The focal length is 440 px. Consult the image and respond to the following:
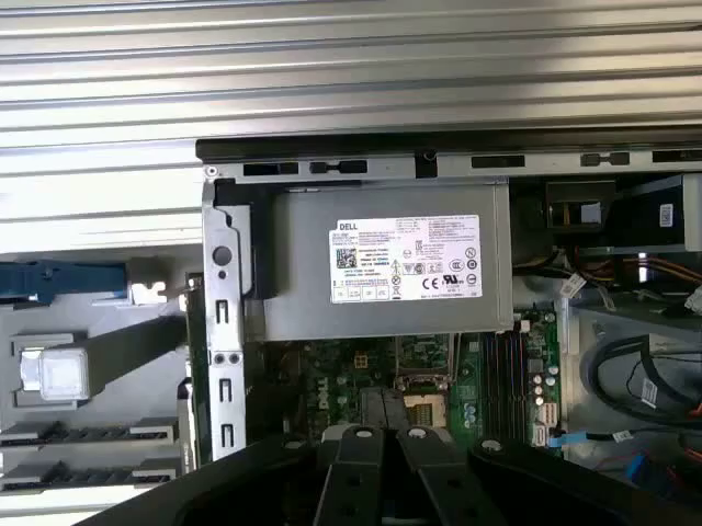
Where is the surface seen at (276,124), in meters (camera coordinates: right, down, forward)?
(-0.065, -0.125, 0.375)

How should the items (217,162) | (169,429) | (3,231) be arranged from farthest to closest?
(3,231) → (169,429) → (217,162)

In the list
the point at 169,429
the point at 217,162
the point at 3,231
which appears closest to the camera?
the point at 217,162

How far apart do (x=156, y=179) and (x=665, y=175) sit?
1.218ft

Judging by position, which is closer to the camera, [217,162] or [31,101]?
[217,162]

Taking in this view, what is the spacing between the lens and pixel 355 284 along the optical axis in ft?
0.733

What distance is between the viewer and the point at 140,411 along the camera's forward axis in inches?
14.60

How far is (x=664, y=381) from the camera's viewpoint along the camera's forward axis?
35.2 cm

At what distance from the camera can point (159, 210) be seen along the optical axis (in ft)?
1.234

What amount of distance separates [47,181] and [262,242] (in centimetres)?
28.3

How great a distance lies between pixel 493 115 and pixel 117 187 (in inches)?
13.14

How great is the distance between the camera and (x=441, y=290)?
0.224 m

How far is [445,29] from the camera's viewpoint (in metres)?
0.376

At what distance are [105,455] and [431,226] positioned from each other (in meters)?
0.344

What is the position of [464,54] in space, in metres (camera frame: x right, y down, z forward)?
(0.098, -0.187, 0.376)

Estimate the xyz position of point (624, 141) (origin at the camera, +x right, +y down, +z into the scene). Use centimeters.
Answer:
(13.6, -6.3, 21.3)

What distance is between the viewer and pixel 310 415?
362 millimetres

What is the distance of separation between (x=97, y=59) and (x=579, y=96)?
1.392 ft

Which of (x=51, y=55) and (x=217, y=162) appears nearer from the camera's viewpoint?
(x=217, y=162)

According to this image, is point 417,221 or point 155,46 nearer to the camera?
point 417,221

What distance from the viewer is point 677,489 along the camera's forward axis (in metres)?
0.319

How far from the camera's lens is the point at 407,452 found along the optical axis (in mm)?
106

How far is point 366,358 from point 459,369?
7.9 centimetres
